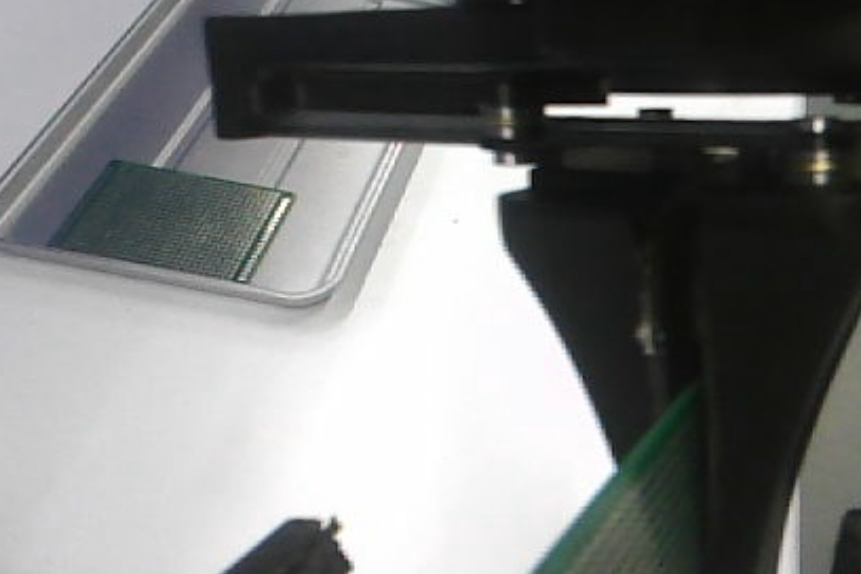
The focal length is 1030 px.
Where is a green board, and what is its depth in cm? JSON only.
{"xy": [201, 224], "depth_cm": 42.5}
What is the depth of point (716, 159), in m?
0.12
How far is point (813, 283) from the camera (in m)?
0.12
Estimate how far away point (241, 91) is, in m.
0.16
